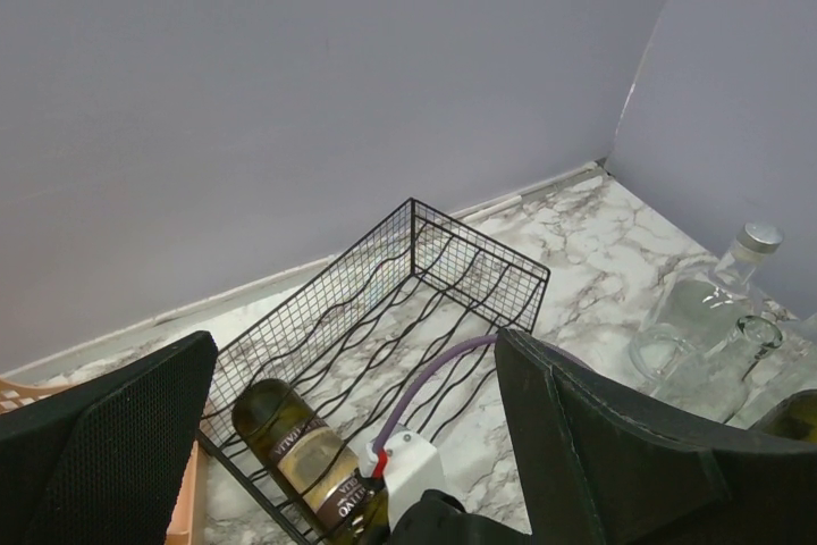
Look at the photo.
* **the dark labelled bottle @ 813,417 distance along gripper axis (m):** 0.07
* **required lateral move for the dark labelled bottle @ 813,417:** right
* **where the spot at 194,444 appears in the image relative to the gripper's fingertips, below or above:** below
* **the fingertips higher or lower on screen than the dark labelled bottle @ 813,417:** higher
